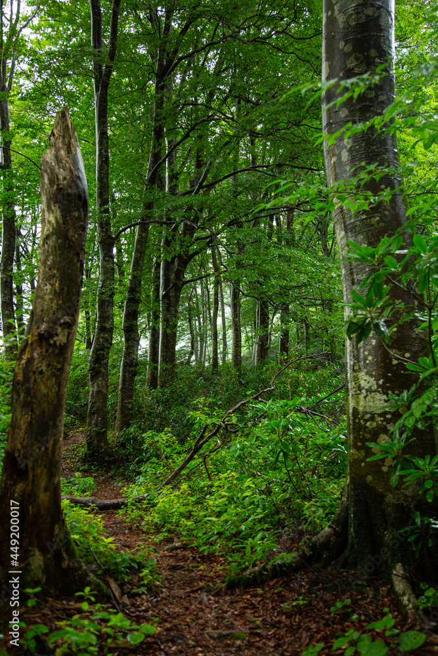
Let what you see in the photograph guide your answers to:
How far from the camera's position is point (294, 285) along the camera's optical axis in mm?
11000

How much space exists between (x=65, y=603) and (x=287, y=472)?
221cm

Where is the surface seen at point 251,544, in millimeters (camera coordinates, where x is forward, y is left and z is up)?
(3428, -303, -2002)

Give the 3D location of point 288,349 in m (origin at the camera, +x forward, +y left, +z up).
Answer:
(16.05, -3.01, -0.92)

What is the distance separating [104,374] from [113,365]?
6.82m

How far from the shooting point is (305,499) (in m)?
3.79

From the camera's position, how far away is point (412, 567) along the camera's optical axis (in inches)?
98.8

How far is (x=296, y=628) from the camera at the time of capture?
2578mm

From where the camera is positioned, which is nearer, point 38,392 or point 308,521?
point 38,392

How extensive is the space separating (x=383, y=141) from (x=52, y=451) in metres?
3.51

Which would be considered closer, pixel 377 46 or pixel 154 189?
pixel 377 46

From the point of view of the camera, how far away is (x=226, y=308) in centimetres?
4875

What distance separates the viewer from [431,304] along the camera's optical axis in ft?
7.23

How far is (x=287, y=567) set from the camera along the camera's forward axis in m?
3.10

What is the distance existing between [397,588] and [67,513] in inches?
126

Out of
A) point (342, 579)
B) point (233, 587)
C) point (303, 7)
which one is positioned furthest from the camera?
point (303, 7)

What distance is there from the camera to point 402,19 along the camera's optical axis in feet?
32.9

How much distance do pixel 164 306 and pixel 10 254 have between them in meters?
5.23

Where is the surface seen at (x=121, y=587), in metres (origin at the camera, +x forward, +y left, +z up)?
(2.99, 0.79, -2.09)

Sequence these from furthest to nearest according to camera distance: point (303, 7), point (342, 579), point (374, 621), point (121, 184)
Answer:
point (121, 184) → point (303, 7) → point (342, 579) → point (374, 621)

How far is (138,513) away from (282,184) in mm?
4444

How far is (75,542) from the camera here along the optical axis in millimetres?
2998

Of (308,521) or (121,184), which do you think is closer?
(308,521)
